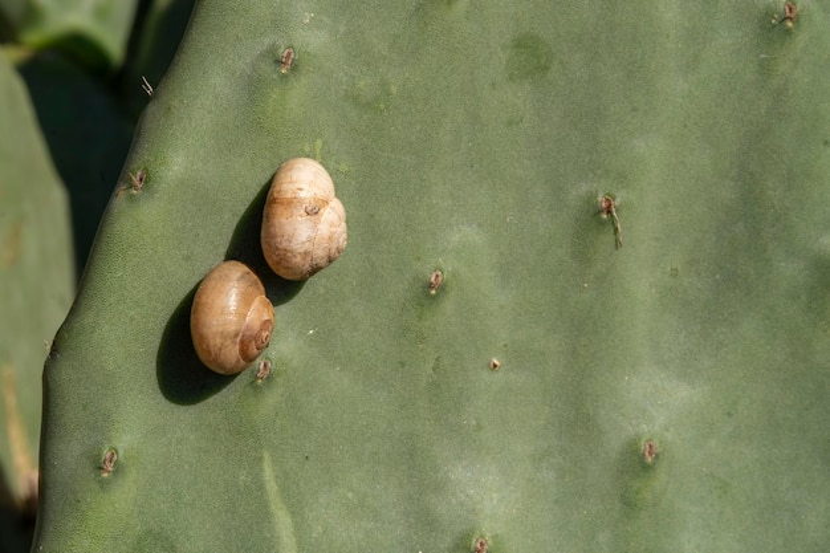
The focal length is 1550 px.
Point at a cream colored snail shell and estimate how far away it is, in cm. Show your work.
Location: (302, 220)
Edge pixels: (300, 279), (304, 158)
Size in the image = √((304 - 300)² + (279 - 158)²) = 121 px
Actual size ≈ 1.8 cm
Depth = focal length × actual size / size in the image = 1550 × 1.8 / 121 = 23.1 cm
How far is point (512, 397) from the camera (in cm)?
25.2
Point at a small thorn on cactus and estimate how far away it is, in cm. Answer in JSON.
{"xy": [611, 212], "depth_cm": 25.1}
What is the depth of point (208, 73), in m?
0.242
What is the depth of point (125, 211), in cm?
24.0
